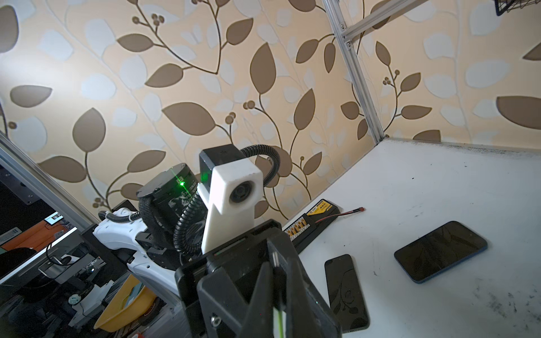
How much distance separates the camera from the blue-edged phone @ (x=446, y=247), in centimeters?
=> 37 centimeters.
